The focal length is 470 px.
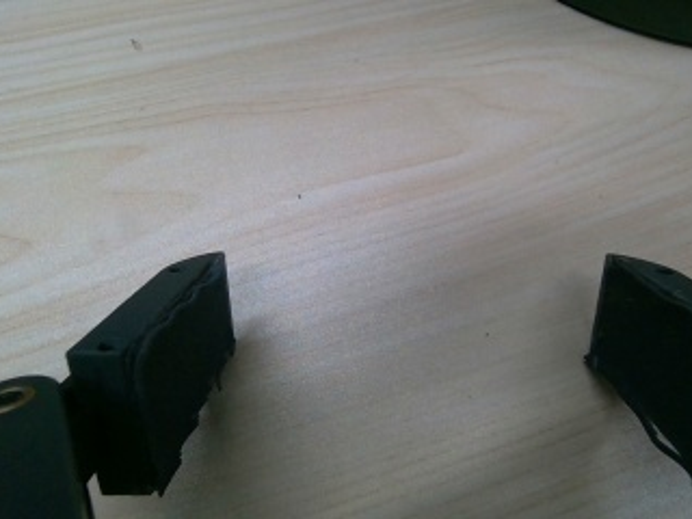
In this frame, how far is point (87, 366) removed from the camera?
62 millimetres

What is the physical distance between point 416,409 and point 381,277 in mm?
32

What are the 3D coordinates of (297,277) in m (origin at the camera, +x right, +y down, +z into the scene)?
(-0.012, 0.004, 0.115)

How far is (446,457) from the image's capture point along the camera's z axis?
9.4 cm

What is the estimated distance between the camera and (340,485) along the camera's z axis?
0.093 meters

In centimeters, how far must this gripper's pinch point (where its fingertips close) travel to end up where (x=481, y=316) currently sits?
1.7

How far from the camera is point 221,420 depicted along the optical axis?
3.94 inches

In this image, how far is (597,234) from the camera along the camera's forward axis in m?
0.116

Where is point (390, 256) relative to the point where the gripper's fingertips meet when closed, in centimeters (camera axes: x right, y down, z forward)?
(-0.5, -0.8, 0.4)

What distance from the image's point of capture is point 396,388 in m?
0.101

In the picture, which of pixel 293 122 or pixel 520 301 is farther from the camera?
pixel 293 122

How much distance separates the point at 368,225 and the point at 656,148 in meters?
0.086

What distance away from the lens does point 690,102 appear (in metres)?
0.135

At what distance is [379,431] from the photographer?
0.097 m

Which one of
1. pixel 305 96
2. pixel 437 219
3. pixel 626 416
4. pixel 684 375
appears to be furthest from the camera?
pixel 305 96

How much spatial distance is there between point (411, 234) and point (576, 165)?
0.169ft

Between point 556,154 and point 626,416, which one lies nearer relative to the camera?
point 626,416

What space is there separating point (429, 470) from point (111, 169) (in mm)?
114

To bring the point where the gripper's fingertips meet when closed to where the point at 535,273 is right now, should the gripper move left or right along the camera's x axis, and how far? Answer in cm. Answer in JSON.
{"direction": "right", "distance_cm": 3.0}

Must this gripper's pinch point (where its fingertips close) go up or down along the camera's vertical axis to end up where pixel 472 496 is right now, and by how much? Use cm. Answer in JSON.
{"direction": "down", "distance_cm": 3.9}

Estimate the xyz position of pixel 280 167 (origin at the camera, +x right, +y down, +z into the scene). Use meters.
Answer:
(-0.018, -0.025, 0.131)

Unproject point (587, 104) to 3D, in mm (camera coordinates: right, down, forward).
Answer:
(72, -46, 136)

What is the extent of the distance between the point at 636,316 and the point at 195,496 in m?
0.089

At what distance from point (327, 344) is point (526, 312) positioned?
4.7 centimetres

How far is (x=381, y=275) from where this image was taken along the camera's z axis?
0.114 metres

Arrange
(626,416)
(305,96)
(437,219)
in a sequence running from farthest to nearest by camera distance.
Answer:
(305,96), (437,219), (626,416)

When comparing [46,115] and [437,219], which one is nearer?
[437,219]
